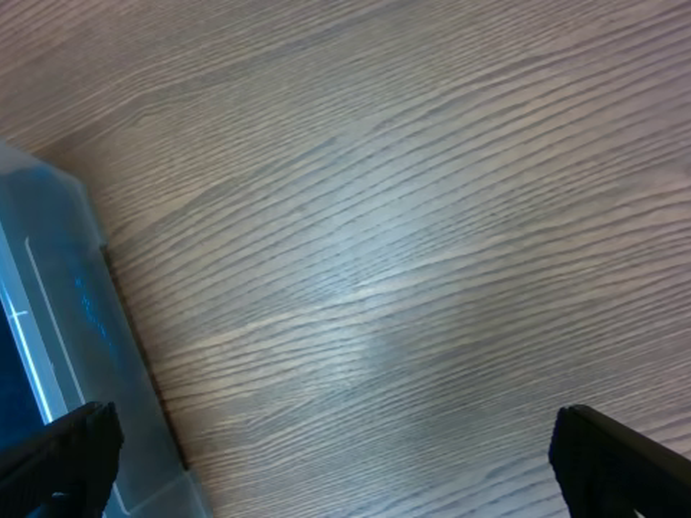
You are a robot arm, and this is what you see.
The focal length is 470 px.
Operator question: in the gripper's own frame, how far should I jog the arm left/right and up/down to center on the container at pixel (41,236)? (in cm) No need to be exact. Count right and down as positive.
(-20, 5)
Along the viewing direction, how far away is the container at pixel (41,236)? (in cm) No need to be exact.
32
